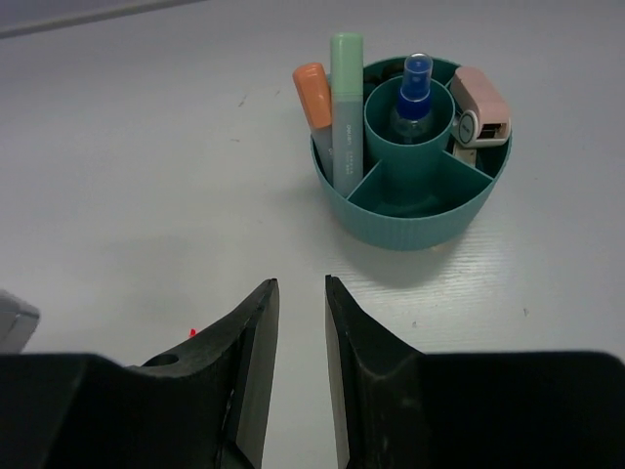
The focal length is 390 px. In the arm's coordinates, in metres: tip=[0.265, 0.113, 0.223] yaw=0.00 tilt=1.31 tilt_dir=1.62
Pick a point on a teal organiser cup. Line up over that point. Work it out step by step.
Teal organiser cup: pixel (417, 195)
Spot straight below the gripper: (352, 356)
Gap right in the image ≈ 0.064 m
Gap up in the image ≈ 0.118 m
Image right, in the arm's axes = (cos(yaw), sin(yaw)) = (cos(0.00), sin(0.00)) = (1.000, 0.000)
Image up, in the arm's axes = (-sin(yaw), cos(yaw)) = (0.000, 1.000)
Move = gap right · image right + gap up · image up = 0.064 · (1.000, 0.000) + 0.118 · (0.000, 1.000) = (0.064, 0.118) m
Target = tip + move = (0.265, 0.113) + (0.064, 0.118) = (0.329, 0.231) m
Distance to move = √(0.064² + 0.118²) = 0.134 m
Lined up to begin with (within 0.02 m)? 0.134 ≥ 0.02, so no
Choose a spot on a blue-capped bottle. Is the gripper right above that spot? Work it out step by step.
Blue-capped bottle: pixel (411, 124)
Spot straight below the gripper: (352, 356)
Gap right in the image ≈ 0.060 m
Gap up in the image ≈ 0.137 m
Image right, in the arm's axes = (cos(yaw), sin(yaw)) = (cos(0.00), sin(0.00)) = (1.000, 0.000)
Image up, in the arm's axes = (-sin(yaw), cos(yaw)) = (0.000, 1.000)
Move = gap right · image right + gap up · image up = 0.060 · (1.000, 0.000) + 0.137 · (0.000, 1.000) = (0.060, 0.137) m
Target = tip + move = (0.265, 0.113) + (0.060, 0.137) = (0.325, 0.250) m
Distance to move = √(0.060² + 0.137²) = 0.150 m
Lined up (within 0.02 m)? 0.150 ≥ 0.02, so no
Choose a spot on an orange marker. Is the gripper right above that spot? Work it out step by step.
Orange marker: pixel (309, 77)
Spot straight below the gripper: (352, 356)
Gap right in the image ≈ -0.009 m
Gap up in the image ≈ 0.174 m
Image right, in the arm's axes = (cos(yaw), sin(yaw)) = (cos(0.00), sin(0.00)) = (1.000, 0.000)
Image up, in the arm's axes = (-sin(yaw), cos(yaw)) = (0.000, 1.000)
Move = gap right · image right + gap up · image up = -0.009 · (1.000, 0.000) + 0.174 · (0.000, 1.000) = (-0.009, 0.174) m
Target = tip + move = (0.265, 0.113) + (-0.009, 0.174) = (0.256, 0.287) m
Distance to move = √((-0.009)² + 0.174²) = 0.174 m
Lined up (within 0.02 m)? 0.174 ≥ 0.02, so no
